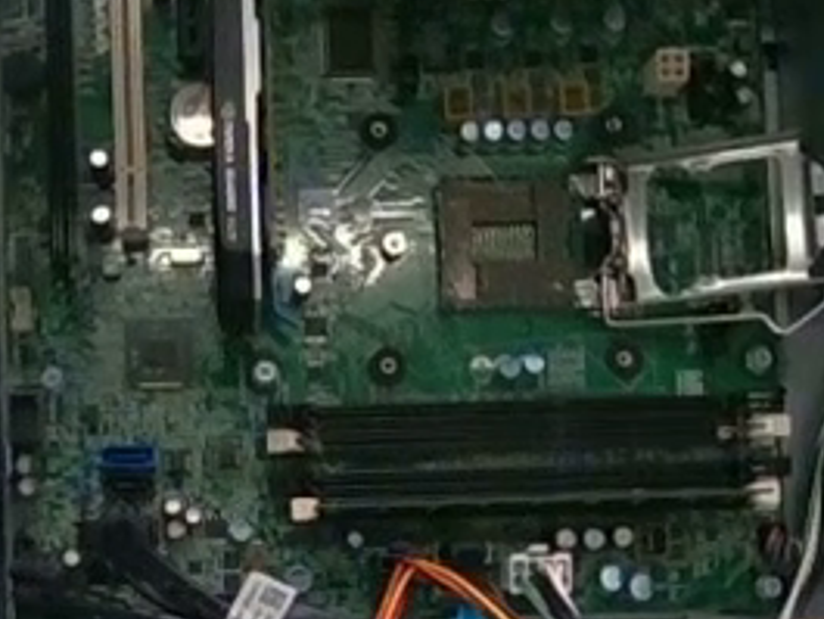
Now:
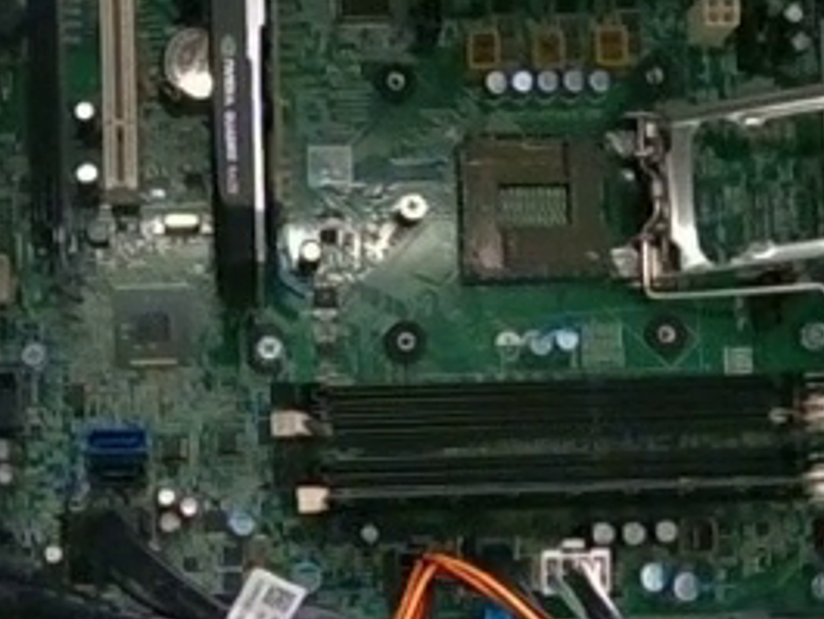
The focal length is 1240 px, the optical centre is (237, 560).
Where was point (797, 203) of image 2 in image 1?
[742, 239]
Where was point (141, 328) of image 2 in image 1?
[150, 354]
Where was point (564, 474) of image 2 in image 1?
[531, 486]
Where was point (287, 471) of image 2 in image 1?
[281, 483]
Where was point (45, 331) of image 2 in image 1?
[62, 356]
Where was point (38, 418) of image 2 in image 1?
[56, 435]
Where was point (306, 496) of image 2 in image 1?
[298, 505]
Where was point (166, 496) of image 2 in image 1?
[172, 505]
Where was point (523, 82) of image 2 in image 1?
[494, 131]
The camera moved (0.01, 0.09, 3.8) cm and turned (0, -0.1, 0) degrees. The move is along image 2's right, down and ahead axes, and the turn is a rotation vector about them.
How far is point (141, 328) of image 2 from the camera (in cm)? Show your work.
Same point in image 1: (150, 354)
Lens distortion: small
Corrected for the turn = (150, 354) rotated by (0, 0.1, 0) degrees = (152, 354)
Shift in y = 354 − 328 = 26 px
Pixels from centre = 354 − 560 = -206 px
Depth = (focal length × move down − pixels from centre × move ahead) / shift = (1240 × 0.09 − (-206) × 3.8) / 26 = (111.6 − (-782.8)) / 26 = 894.4 / 26 = 34.4 cm
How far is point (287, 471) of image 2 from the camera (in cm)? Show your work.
Same point in image 1: (281, 483)
Lens distortion: small
Corrected for the turn = (281, 483) rotated by (0, 0.1, 0) degrees = (283, 483)
Shift in y = 483 − 471 = 12 px
Pixels from centre = 483 − 560 = -77 px
Depth = (focal length × move down − pixels from centre × move ahead) / shift = (1240 × 0.09 − (-77) × 3.8) / 12 = (111.6 − (-292.6)) / 12 = 404.2 / 12 = 33.7 cm
